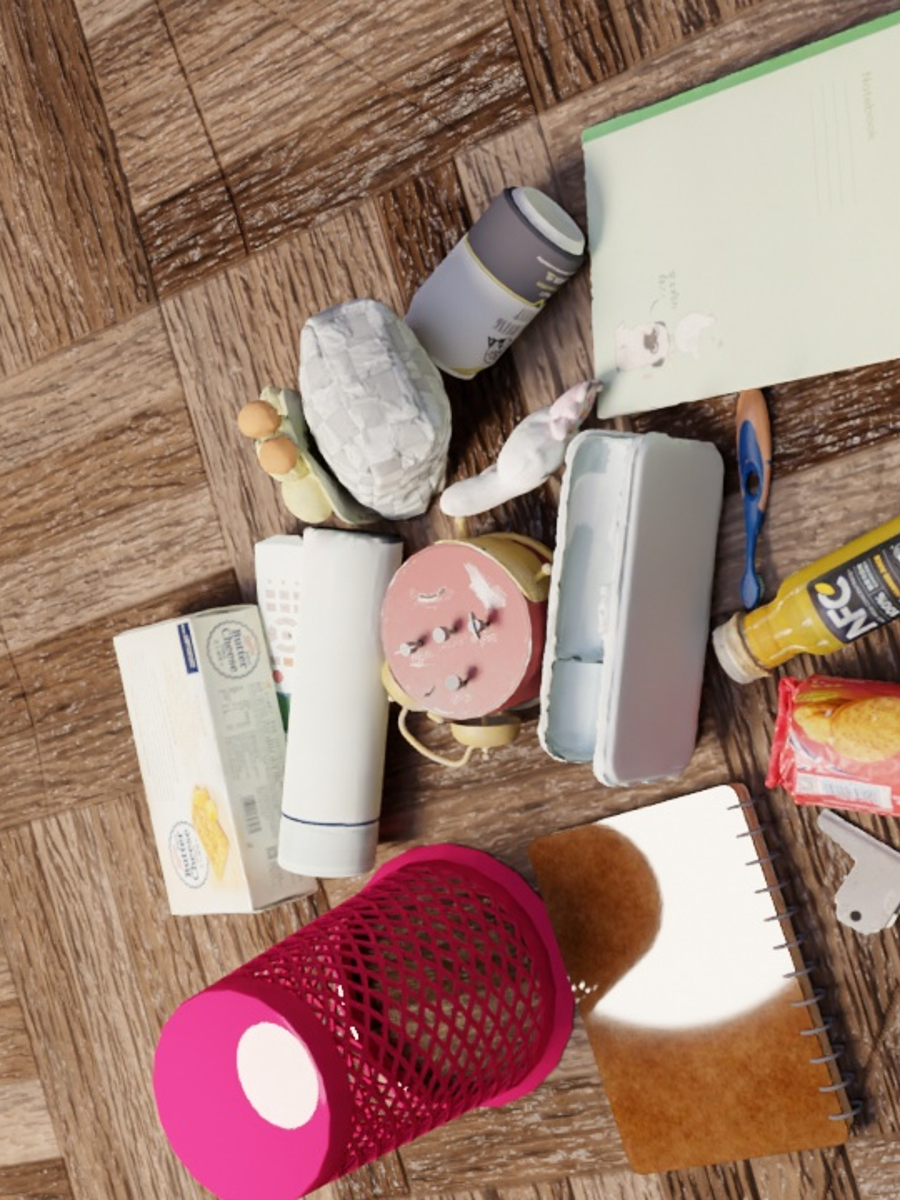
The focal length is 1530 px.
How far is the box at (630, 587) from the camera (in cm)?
89.3
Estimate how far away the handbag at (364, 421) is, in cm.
94.3
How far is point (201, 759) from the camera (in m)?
1.046
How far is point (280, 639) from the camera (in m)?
1.053
